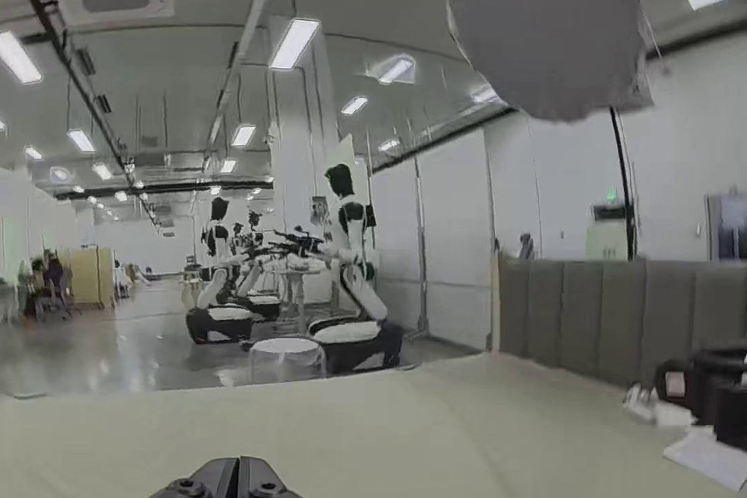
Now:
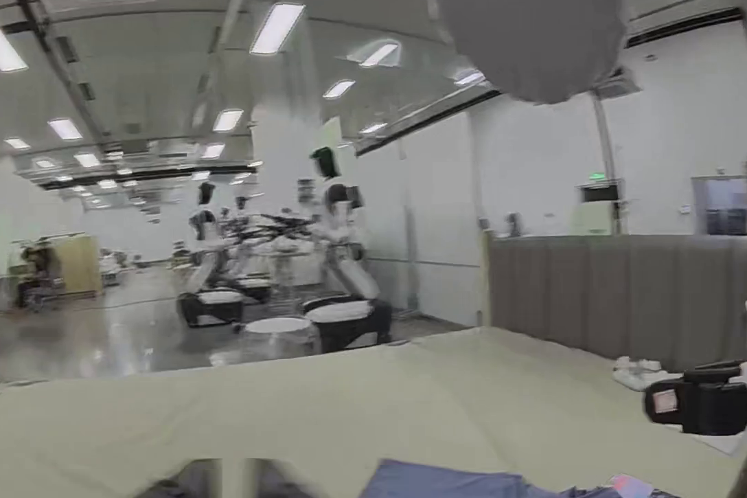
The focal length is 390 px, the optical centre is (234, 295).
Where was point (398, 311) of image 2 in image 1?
[408, 332]
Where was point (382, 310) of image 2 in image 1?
[391, 331]
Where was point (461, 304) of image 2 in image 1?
[471, 327]
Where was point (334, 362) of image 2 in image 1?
[341, 385]
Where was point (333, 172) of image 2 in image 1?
[348, 190]
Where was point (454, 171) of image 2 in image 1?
[468, 191]
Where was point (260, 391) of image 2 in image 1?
[264, 412]
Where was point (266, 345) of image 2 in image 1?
[274, 364]
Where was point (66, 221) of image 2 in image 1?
[78, 232]
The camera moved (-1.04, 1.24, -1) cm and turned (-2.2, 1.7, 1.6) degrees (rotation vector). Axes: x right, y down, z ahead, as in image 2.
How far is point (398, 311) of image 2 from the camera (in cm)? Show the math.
Match in image 1: (408, 332)
Lens distortion: too large to triangulate
Depth by eye ≈ 387.5 cm
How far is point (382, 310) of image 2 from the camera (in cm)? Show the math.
Match in image 1: (391, 331)
Lens distortion: too large to triangulate
Depth by eye ≈ 279.4 cm
